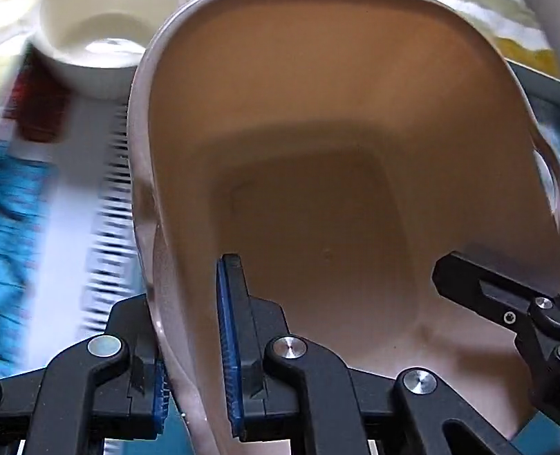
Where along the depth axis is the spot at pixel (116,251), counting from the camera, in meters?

~0.249 m

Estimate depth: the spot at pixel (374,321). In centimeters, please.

~16.4 cm

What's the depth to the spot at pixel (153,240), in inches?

~3.3 in

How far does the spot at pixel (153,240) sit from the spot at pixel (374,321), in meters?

~0.107 m

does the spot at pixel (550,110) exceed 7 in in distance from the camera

yes

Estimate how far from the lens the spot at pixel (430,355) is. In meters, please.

~0.161 m

